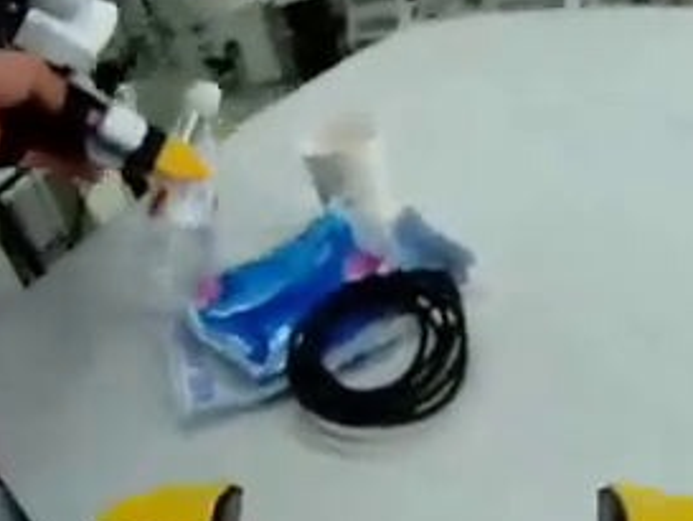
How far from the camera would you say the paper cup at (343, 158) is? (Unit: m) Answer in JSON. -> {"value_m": 0.401}
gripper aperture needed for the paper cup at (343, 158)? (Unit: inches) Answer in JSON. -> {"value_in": 2.3}
